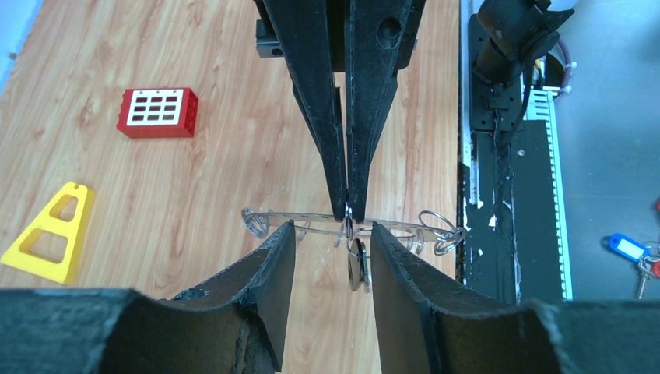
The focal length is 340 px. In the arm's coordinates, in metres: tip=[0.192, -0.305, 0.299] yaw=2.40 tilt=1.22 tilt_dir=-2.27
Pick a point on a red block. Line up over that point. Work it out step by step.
Red block: pixel (159, 109)
Where the gripper would land: (352, 277)
Offset right in the image ~ -0.267 m
Offset up in the image ~ 0.221 m
Image right, in the arm's axes = (cos(yaw), sin(yaw)) = (cos(2.40), sin(2.40)) = (-0.737, 0.675)
Image up, in the arm's axes = (-sin(yaw), cos(yaw)) = (-0.675, -0.737)
Move = offset right * image right + offset up * image up = -0.267 * (-0.737, 0.675) + 0.221 * (-0.675, -0.737) = (0.048, -0.343) m
Goal = tip + move = (0.192, -0.305) + (0.048, -0.343) = (0.240, -0.648) m
Length of the move = sqrt(0.048**2 + (-0.343)**2) = 0.346 m
Lined up before moving (within 0.02 m)? 0.346 >= 0.02, so no
